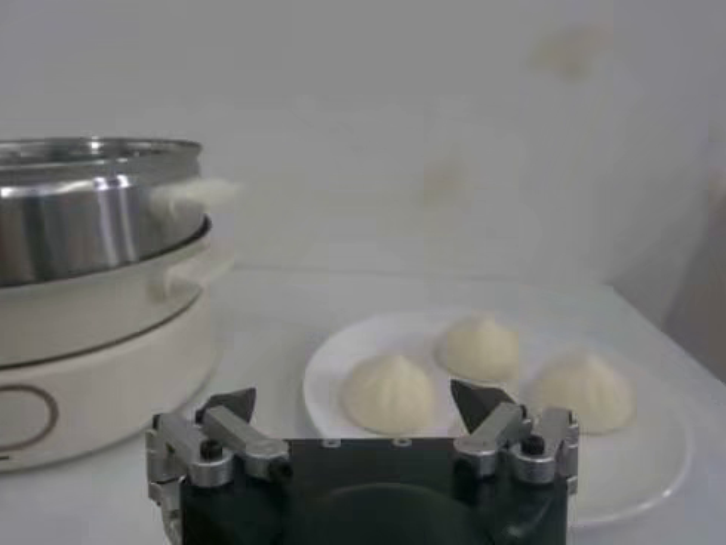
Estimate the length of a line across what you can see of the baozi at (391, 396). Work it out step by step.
Physical size ≈ 8.6 cm
Edge pixels: (340, 396), (436, 396)
Size in the image = 436 − 340 = 96 px
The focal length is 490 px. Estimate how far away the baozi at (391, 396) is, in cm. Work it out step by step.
Distance from the camera = focal length × physical size ÷ size in the image = 490 × 8.6 ÷ 96 = 43.9 cm
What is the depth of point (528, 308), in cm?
66.7
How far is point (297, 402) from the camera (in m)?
0.453
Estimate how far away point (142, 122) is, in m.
0.731
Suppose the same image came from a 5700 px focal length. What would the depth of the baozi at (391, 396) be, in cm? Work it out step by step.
Distance from the camera = focal length × physical size ÷ size in the image = 5700 × 8.6 ÷ 96 = 510.6 cm
